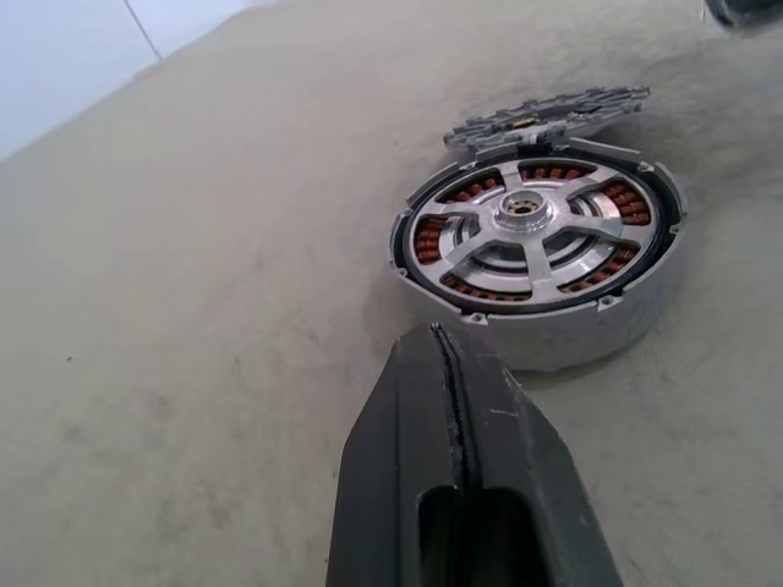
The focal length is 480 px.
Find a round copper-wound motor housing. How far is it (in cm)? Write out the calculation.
Pixel: (540, 250)
Opposite edges: (395, 273), (681, 241)
Size in the image = √((681 - 395)² + (273 - 241)²) = 288 px
Actual size ≈ 8.7 cm
Distance from the camera = focal length × actual size / size in the image = 480 × 8.7 / 288 = 14.5 cm
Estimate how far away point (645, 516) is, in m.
0.104
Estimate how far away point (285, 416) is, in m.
0.156
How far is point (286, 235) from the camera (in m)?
0.235
